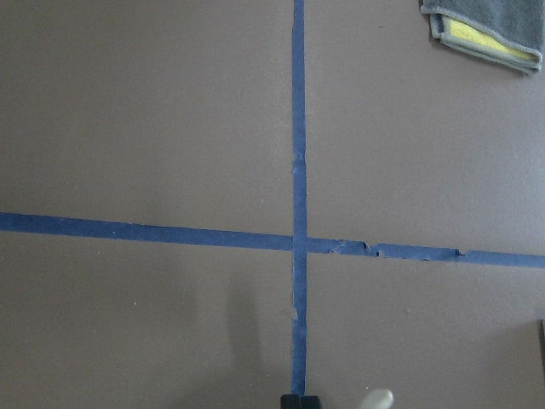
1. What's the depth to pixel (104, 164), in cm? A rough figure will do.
Around 23 cm.
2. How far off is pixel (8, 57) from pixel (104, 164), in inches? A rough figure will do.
roughly 3 in
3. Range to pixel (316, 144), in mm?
Looks like 281 mm.
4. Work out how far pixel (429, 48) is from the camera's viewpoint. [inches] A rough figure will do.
It's about 13 in away.
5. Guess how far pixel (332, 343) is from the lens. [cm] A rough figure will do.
Close to 25 cm.
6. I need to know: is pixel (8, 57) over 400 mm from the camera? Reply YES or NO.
NO
